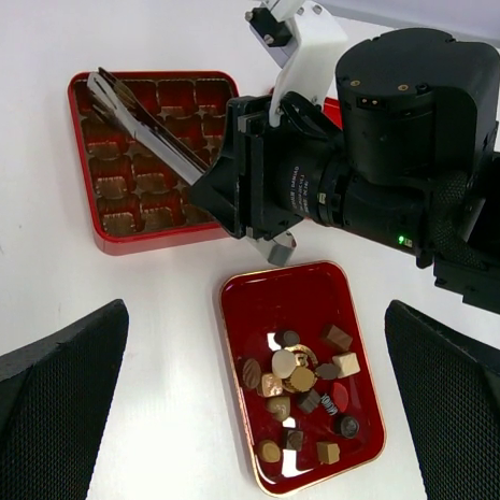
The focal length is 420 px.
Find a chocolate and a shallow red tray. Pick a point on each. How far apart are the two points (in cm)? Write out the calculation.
Chocolate: at (332, 336), depth ≈ 50.5 cm
Shallow red tray: at (303, 298), depth ≈ 51.8 cm
Difference in the image plane ≈ 5.5 cm
Depth difference = 51.8 - 50.5 = 1.3 cm
Distance = √(difference in the image plane² + depth difference²) = √(5.5² + 1.3²) = 5.7 cm
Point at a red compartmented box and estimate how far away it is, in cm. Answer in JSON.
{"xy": [141, 210], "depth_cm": 44.8}
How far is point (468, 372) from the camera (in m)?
0.091
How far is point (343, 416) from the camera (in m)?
0.491
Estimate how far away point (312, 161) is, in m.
0.263
